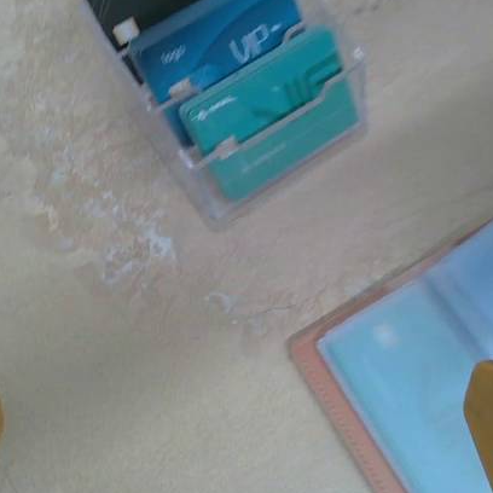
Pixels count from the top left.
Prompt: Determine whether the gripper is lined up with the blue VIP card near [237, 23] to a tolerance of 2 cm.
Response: No

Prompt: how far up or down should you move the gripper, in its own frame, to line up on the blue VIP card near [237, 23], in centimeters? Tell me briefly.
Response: It's 5.5 cm up.

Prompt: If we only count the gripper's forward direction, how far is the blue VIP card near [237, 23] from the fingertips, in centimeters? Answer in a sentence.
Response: The along-axis distance from the fingertips to the blue VIP card near [237, 23] works out to 18.1 cm.

